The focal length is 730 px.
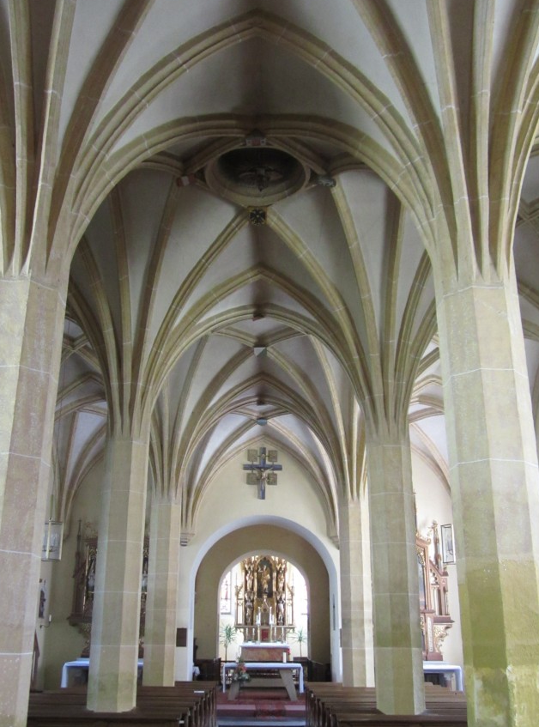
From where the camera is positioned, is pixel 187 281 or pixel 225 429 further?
pixel 225 429

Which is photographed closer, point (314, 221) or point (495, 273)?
point (495, 273)

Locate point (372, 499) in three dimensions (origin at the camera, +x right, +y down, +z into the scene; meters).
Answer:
(1.84, 2.42, 13.00)

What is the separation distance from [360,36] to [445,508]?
1958 centimetres

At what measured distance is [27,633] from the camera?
256 inches

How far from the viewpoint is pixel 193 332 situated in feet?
48.5

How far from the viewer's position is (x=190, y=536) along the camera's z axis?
980 inches

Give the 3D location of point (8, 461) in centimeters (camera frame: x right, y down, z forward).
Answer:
(-241, 90, 671)

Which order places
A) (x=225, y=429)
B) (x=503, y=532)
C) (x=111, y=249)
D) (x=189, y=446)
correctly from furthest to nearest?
(x=225, y=429) → (x=189, y=446) → (x=111, y=249) → (x=503, y=532)

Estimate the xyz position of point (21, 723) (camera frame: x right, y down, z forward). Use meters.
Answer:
(-2.15, 3.12, 6.23)

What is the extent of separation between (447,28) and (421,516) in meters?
20.0

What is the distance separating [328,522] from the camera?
83.8ft

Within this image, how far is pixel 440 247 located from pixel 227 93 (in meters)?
4.38

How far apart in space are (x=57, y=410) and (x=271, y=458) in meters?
8.21

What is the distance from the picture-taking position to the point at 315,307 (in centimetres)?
1466

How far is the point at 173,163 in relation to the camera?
1179 centimetres

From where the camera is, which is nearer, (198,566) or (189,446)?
(189,446)

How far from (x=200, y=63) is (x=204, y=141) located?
206 cm

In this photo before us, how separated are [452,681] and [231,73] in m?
20.3

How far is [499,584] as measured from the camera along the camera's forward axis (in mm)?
6546

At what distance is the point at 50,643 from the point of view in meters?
24.1

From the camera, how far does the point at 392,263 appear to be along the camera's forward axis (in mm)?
12705

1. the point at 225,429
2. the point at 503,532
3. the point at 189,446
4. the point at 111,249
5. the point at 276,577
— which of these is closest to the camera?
the point at 503,532
